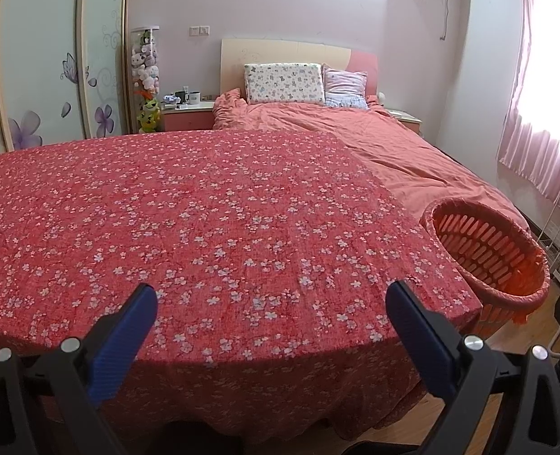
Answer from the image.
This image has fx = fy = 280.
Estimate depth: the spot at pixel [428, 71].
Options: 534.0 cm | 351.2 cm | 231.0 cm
231.0 cm

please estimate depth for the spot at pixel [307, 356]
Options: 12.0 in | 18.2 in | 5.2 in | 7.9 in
7.9 in

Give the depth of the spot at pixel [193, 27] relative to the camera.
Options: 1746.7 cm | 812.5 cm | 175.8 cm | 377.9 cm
175.8 cm

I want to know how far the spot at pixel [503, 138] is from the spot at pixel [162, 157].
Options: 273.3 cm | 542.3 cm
273.3 cm

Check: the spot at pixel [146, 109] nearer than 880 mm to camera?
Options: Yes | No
No

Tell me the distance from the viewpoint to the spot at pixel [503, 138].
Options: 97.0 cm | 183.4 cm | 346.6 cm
183.4 cm

